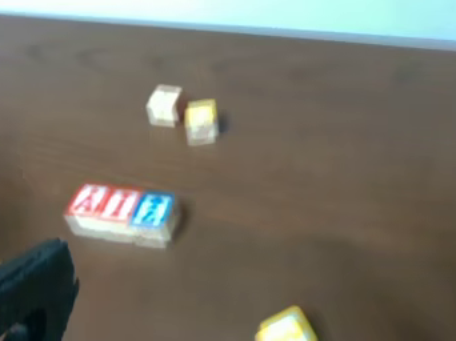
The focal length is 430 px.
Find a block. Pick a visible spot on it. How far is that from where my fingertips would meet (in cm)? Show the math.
Where the fingertips would meet: at (276, 271), depth ≈ 9.5 cm
Block: at (164, 101), depth ≈ 48.7 cm
Ahead = object depth - fingertip depth = 48.7 - 9.5 = 39.2 cm
Right of the fingertips ≈ -12.6 cm
Down from the fingertips ≈ -4.7 cm
Total distance = √(ahead² + right² + down²) = √(39.2² + (-12.6)² + (-4.7)²) = 41.4 cm
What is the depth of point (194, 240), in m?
0.384
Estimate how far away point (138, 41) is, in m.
0.644
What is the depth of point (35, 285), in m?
0.083
